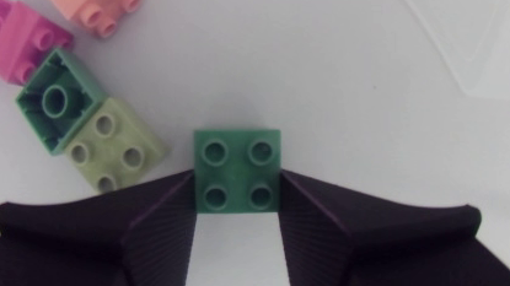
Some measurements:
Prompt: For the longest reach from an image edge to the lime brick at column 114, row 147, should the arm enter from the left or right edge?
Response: right

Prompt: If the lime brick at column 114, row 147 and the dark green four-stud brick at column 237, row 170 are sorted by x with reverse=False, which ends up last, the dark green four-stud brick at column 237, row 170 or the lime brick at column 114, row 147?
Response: the dark green four-stud brick

